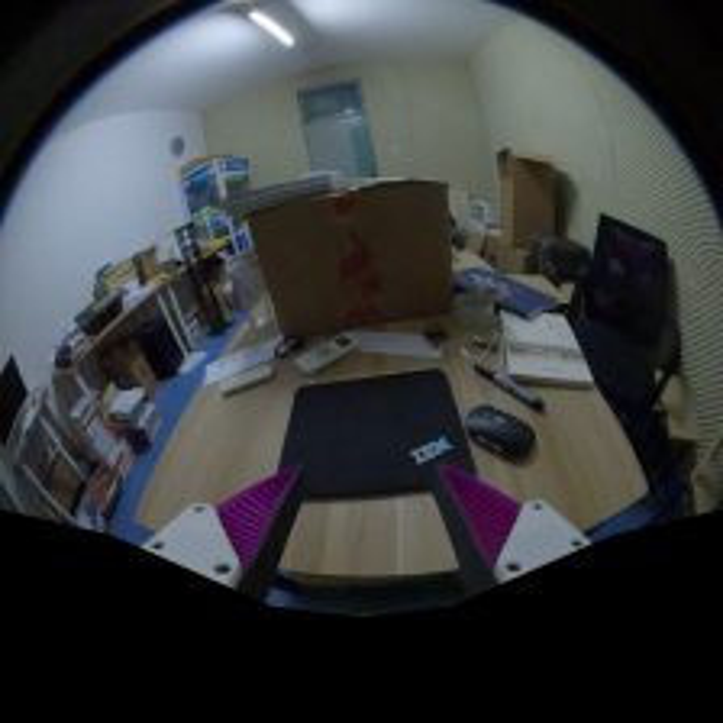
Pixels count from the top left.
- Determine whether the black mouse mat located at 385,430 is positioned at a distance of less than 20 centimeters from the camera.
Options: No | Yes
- No
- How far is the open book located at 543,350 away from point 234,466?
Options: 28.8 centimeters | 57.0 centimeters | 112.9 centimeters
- 57.0 centimeters
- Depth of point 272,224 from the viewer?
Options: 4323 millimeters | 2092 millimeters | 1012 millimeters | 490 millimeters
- 490 millimeters
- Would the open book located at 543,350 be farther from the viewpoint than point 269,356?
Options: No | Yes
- No
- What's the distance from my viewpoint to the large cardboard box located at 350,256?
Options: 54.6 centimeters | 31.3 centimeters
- 54.6 centimeters
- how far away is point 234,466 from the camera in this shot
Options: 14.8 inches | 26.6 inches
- 14.8 inches
